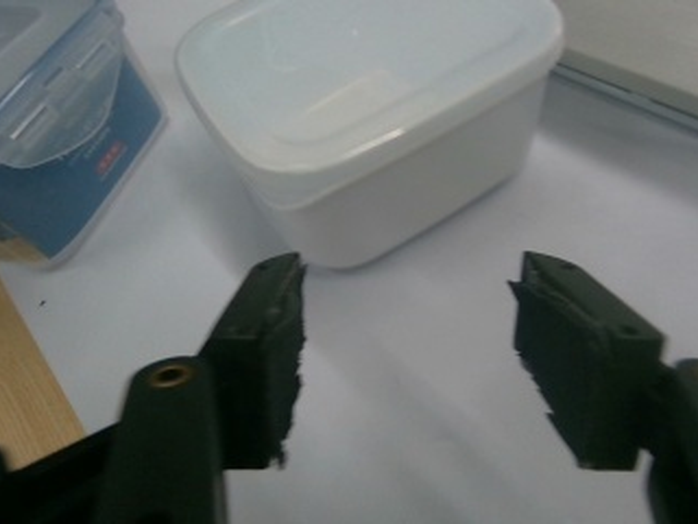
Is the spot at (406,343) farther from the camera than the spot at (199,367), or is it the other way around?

The spot at (406,343)

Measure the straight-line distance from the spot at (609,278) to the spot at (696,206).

Approximately 5.1 cm

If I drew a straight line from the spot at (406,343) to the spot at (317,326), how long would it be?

Approximately 3.5 cm

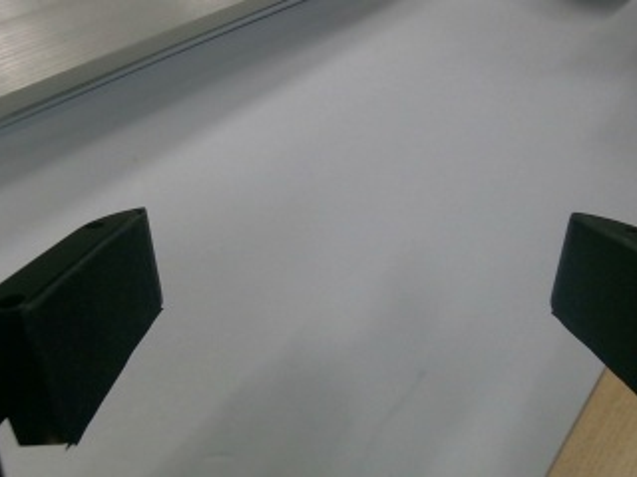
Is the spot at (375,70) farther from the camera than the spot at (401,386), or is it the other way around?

The spot at (375,70)

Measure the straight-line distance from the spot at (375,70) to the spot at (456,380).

Approximately 18.6 cm

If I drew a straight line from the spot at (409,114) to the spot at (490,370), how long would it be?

Approximately 14.1 cm

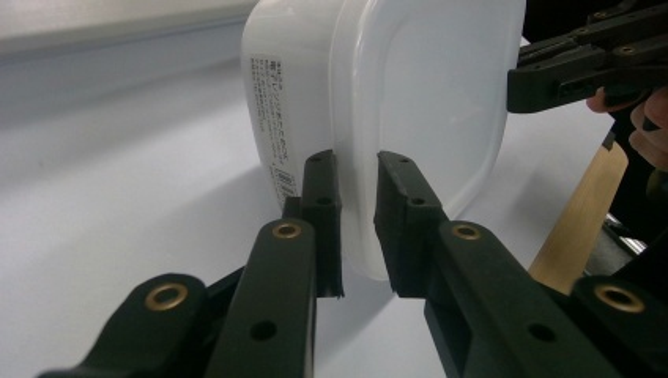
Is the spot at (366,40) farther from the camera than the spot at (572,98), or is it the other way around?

The spot at (572,98)

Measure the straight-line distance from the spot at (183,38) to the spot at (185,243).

Approximately 14.1 cm

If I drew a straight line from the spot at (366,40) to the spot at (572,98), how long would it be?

Approximately 12.8 cm

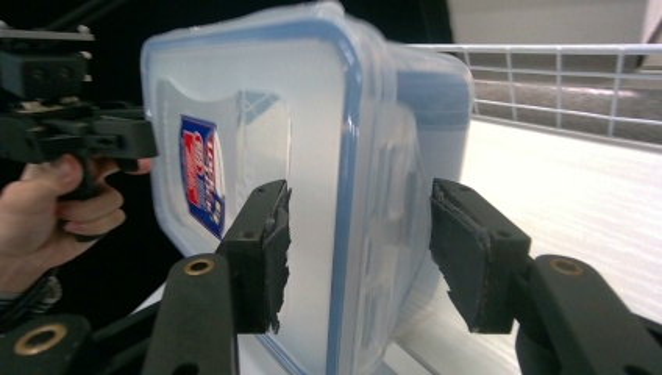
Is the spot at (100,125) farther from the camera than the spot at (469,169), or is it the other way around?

The spot at (469,169)

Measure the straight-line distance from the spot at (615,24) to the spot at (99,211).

Approximately 173.6 cm

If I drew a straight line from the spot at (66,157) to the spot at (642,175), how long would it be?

Approximately 53.1 cm

